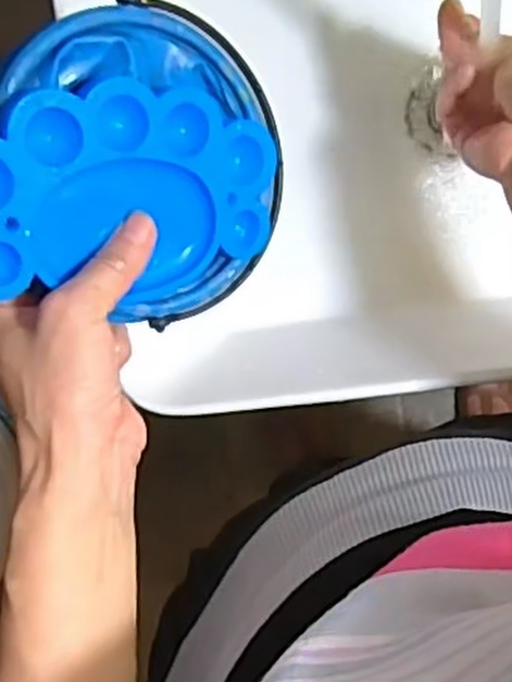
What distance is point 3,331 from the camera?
1.256 ft

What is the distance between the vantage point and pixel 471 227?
590 mm

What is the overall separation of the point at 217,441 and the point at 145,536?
18.8 cm

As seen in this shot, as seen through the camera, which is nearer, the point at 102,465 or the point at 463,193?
the point at 102,465

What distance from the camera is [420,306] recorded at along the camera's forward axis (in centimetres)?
60.7

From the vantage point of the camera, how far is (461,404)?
128.4 cm

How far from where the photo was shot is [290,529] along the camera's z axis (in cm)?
43.1

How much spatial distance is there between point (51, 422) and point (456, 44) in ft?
0.977

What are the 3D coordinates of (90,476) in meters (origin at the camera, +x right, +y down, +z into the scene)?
(-0.070, 0.060, 0.368)

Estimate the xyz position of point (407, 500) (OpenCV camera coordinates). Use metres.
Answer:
(0.074, 0.078, 0.393)

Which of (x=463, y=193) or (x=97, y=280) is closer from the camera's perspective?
(x=97, y=280)

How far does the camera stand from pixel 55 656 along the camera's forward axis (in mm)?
353

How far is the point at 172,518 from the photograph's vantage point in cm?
133.6

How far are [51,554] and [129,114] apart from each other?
0.632 feet

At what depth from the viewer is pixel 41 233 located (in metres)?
0.376

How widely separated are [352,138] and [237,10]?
0.385ft

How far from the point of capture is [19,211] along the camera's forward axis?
0.368m

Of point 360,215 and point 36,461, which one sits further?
point 360,215

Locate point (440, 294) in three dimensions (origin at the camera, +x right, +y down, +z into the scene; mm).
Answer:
(138, -34, 603)

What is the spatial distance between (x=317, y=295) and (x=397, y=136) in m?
0.129

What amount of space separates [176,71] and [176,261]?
0.298ft
